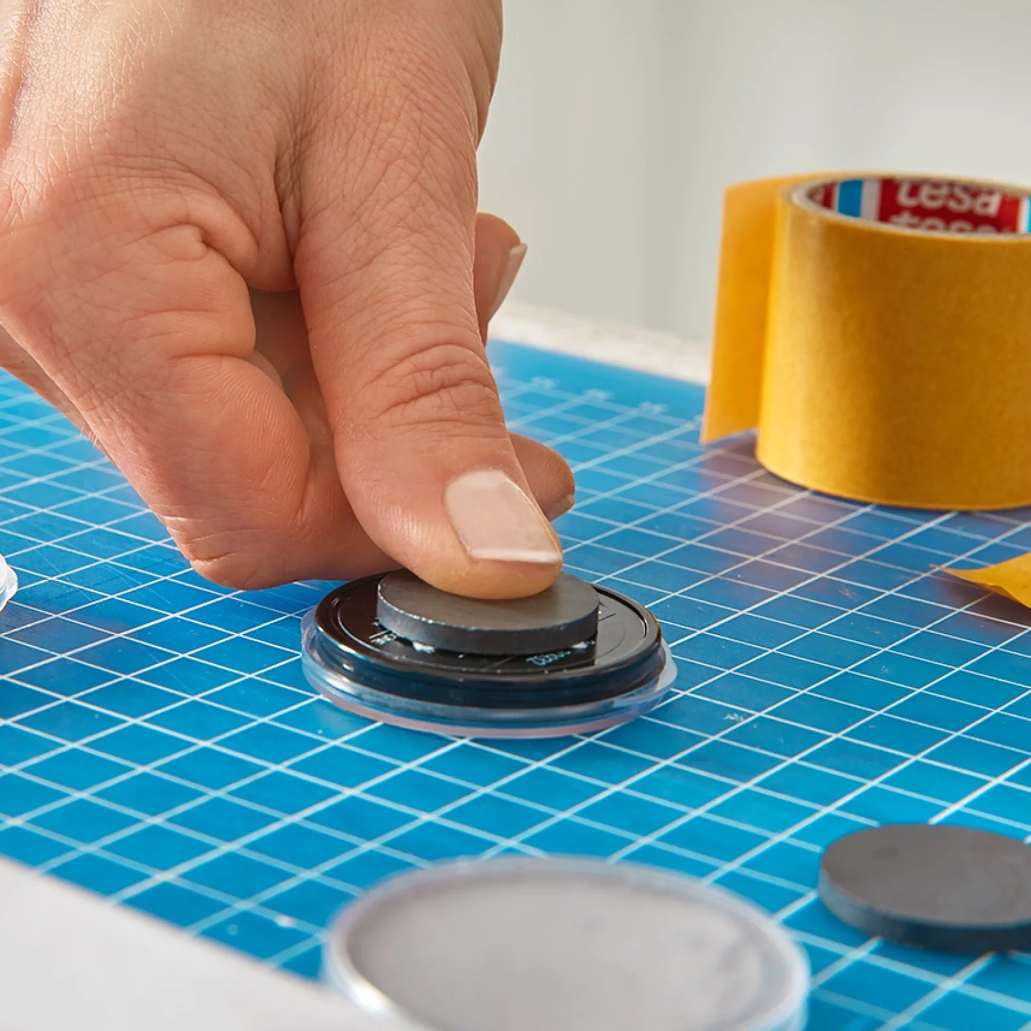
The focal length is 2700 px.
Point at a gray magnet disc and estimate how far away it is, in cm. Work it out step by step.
Location: (489, 617)
Endpoints: (375, 612), (594, 622)
Size in pixels = sqrt((594 - 375)^2 + (622 - 612)^2) = 219 px
Actual size ≈ 3.0 cm
Depth = focal length * actual size / size in pixels = 2700 * 3.0 / 219 = 37.0 cm
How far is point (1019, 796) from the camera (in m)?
0.354
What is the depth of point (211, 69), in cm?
39.2
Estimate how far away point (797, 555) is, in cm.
44.6
